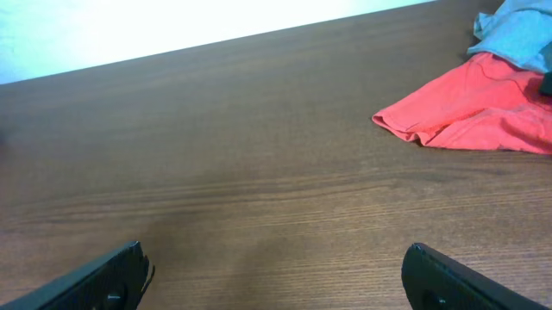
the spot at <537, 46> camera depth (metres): 0.332
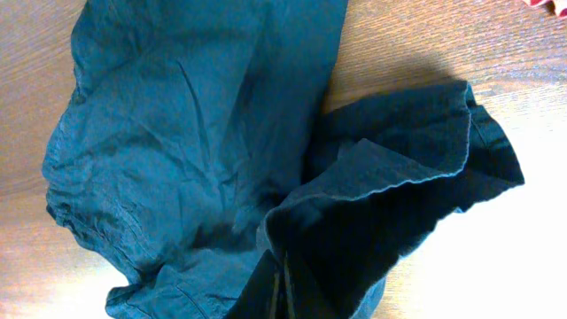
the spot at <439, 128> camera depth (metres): 0.227
